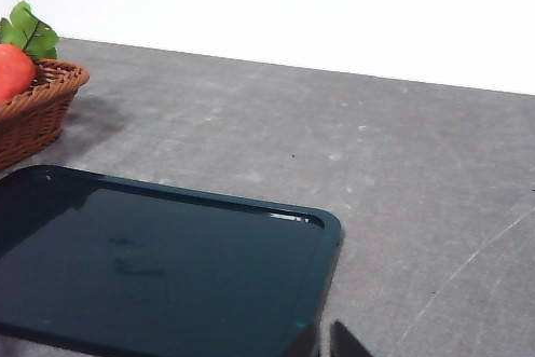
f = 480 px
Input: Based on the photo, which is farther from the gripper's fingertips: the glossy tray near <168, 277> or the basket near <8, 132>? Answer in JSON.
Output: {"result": "basket"}
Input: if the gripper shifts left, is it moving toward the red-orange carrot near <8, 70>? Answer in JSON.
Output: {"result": true}
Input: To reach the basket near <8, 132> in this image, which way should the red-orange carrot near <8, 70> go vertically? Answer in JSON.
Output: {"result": "down"}
